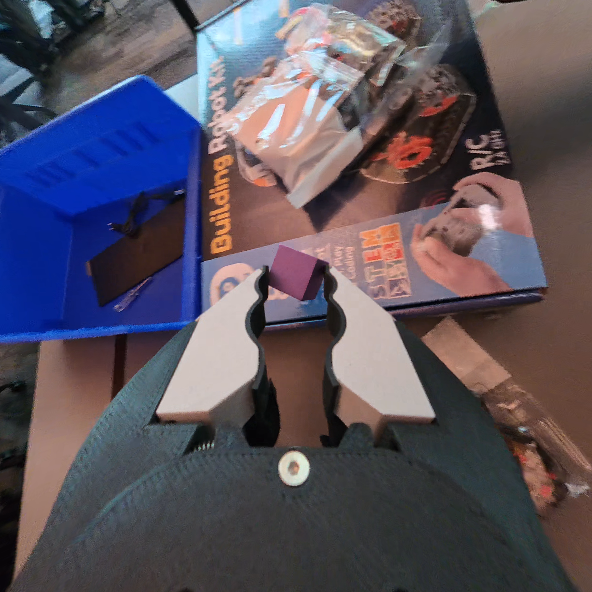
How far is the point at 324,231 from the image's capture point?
177 millimetres

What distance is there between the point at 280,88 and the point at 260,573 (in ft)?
0.744

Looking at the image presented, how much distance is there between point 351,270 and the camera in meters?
0.166

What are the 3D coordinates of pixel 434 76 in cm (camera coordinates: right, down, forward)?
(9.2, -14.6, 16.5)

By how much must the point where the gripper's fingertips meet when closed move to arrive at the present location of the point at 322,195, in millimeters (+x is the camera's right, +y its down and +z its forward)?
(19, -58, 29)

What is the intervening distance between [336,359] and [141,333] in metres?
0.301

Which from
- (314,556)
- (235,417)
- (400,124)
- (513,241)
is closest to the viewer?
(314,556)

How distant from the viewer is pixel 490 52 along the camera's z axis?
211 millimetres

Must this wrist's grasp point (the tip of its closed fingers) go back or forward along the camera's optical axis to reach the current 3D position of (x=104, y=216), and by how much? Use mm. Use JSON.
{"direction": "forward", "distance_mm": 205}

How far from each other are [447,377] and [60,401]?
1.503 feet

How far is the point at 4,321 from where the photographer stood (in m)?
0.301

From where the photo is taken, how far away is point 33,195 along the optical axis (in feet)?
1.113

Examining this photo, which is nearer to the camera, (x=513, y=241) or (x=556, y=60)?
(x=513, y=241)

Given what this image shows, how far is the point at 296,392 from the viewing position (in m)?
0.225

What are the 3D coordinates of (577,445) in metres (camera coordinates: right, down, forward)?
(0.179, 0.095, 0.158)

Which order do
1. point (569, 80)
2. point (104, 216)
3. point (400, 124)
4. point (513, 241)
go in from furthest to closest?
point (104, 216), point (569, 80), point (400, 124), point (513, 241)

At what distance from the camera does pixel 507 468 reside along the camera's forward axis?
5.3cm

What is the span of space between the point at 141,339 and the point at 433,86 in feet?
1.190

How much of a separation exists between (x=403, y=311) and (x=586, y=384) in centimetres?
13.1

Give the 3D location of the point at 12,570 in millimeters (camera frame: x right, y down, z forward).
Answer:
(-1486, 1439, 1300)

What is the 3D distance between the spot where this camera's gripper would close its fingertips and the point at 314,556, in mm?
126

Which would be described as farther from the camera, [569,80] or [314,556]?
[569,80]

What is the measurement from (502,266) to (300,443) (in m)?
0.199

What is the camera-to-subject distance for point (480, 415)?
0.062 m

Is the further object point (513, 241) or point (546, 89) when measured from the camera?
point (546, 89)

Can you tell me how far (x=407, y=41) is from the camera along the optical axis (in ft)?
0.573

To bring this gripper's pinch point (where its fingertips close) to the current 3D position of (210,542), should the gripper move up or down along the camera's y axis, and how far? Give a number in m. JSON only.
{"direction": "down", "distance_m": 0.056}
